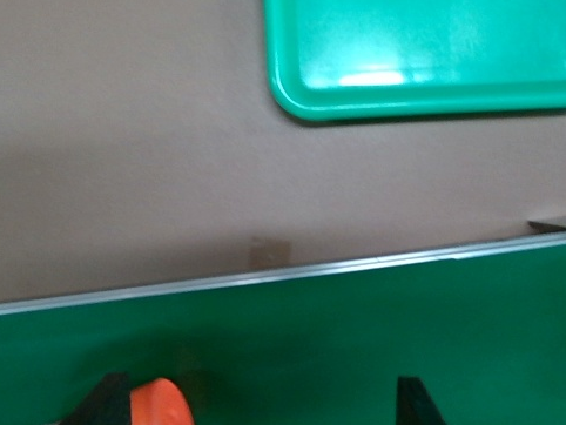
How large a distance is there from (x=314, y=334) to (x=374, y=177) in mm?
122

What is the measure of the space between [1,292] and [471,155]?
0.351 meters

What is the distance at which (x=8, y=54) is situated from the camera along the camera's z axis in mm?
315

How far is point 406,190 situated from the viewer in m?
0.322

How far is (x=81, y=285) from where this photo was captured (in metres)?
0.329

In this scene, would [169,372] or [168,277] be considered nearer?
[169,372]

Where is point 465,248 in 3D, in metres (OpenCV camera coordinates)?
(0.108, 0.021, 0.263)

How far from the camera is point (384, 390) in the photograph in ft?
0.859

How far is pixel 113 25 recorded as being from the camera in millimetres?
313

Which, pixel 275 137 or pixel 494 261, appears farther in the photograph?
pixel 275 137

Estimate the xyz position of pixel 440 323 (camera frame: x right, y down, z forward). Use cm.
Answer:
(9.2, 6.4, 25.9)

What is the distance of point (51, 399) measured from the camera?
0.262 m

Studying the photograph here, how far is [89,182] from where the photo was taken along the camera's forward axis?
0.323 metres

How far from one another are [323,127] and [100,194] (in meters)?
0.164

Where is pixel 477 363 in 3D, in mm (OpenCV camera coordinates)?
(115, 89, 261)

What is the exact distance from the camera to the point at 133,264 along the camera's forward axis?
0.328 metres

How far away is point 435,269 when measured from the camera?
0.839 ft

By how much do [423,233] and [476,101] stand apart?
96 mm

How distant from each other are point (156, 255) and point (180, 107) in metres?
0.105

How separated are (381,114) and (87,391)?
247 mm

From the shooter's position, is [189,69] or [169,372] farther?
[189,69]
